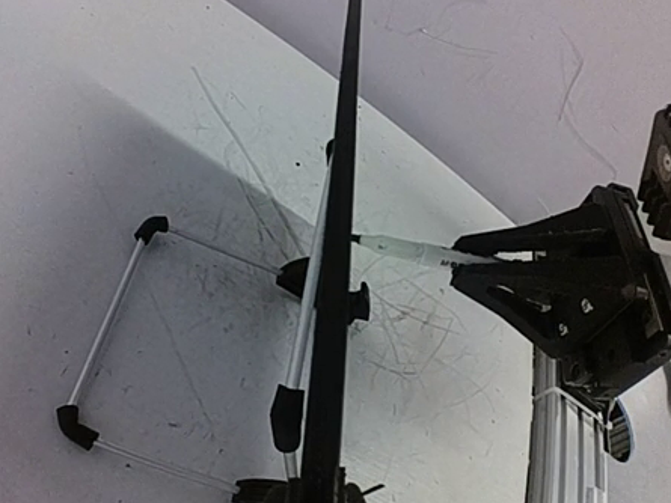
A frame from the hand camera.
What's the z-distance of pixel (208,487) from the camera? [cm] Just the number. 25.2
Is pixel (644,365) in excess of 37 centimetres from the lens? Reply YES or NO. NO
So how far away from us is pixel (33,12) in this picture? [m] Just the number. 0.390
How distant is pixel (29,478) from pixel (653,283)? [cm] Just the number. 31.4
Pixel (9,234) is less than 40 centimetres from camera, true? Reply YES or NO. YES
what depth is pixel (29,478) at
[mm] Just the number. 201
